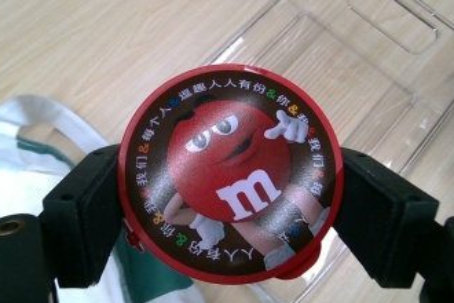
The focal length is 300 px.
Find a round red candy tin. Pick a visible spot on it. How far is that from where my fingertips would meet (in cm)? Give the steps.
Where the fingertips would meet: pixel (233, 170), depth ~ 11.2 cm
Round red candy tin: pixel (219, 207), depth ~ 7.9 cm
Ahead = object depth - fingertip depth = 7.9 - 11.2 = -3.3 cm
Right of the fingertips ~ -0.6 cm
Down from the fingertips ~ 0.9 cm
Straight-line distance = sqrt(ahead**2 + right**2 + down**2) = sqrt((-3.3)**2 + (-0.6)**2 + 0.9**2) = 3.5 cm
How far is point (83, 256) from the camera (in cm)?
7.0
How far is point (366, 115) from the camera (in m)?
0.30
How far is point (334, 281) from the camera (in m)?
0.27
